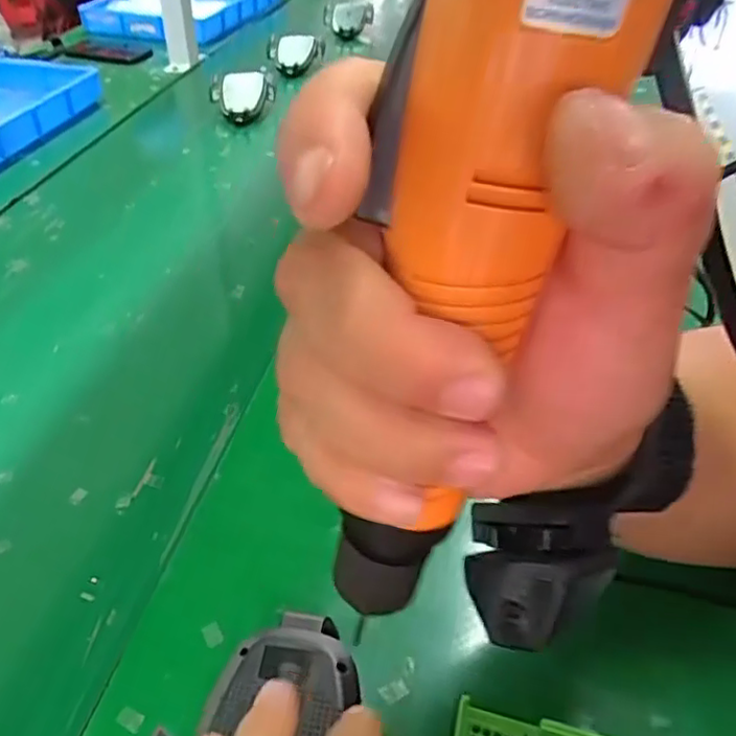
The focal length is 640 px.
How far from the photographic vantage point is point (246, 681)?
25.3 centimetres

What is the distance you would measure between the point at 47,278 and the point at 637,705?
578mm

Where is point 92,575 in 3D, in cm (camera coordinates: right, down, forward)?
(-16.3, 12.3, 36.1)

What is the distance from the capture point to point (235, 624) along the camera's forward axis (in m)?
0.332

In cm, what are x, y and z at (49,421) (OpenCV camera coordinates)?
(-23.8, 4.0, 45.3)

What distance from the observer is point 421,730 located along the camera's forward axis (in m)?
0.309

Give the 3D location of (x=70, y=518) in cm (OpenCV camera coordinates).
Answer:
(-19.1, 9.6, 39.0)

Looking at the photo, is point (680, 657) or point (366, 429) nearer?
point (366, 429)

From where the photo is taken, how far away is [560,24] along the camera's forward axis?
0.107m

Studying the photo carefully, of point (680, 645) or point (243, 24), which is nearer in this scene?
point (680, 645)

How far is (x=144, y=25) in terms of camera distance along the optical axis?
1.087 metres

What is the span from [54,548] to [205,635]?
0.119 m

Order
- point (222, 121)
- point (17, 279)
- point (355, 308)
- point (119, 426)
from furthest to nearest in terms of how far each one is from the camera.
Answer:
point (222, 121)
point (17, 279)
point (119, 426)
point (355, 308)

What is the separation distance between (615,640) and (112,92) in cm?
100.1

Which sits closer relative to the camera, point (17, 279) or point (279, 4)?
point (17, 279)

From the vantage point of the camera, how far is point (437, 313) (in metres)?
0.138

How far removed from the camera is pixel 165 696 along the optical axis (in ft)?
1.001

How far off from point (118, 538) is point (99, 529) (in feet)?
0.051

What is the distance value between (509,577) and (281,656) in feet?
0.361

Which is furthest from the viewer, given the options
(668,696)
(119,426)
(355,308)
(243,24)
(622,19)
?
(243,24)

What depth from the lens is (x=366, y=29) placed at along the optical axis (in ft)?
3.728

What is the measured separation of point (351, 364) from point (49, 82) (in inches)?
39.80

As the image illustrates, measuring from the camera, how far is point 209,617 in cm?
33.4
